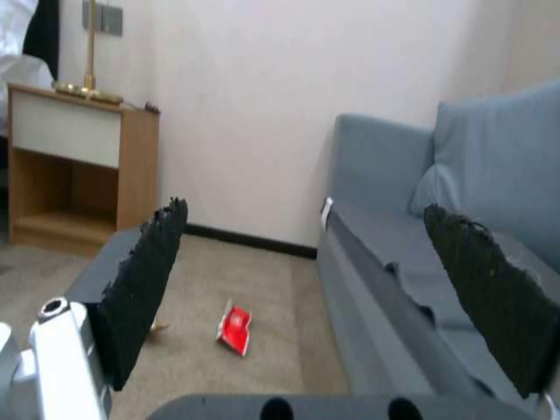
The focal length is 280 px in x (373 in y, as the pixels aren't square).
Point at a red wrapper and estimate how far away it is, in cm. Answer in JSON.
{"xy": [234, 331], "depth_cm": 82.7}
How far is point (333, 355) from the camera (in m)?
0.875
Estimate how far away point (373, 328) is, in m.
0.583
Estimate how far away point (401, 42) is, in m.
1.357
